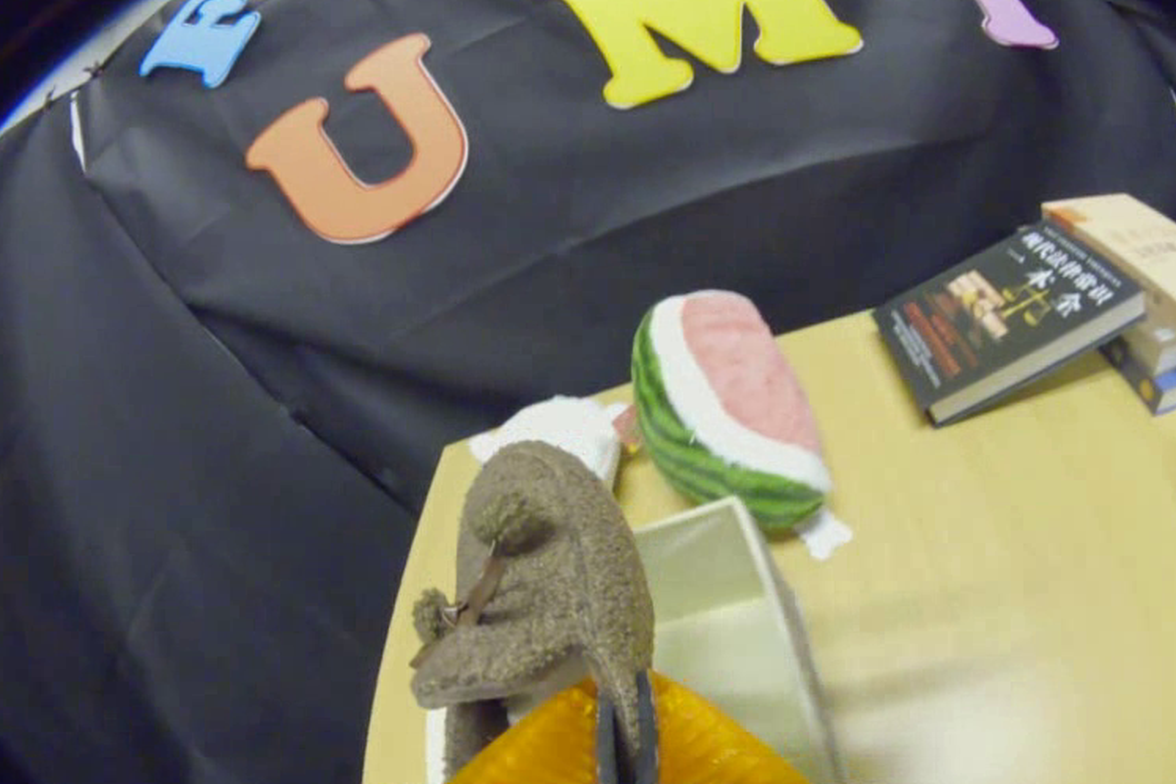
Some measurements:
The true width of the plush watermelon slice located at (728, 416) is 13.9 cm.
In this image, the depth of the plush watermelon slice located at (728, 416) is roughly 37.3 cm.
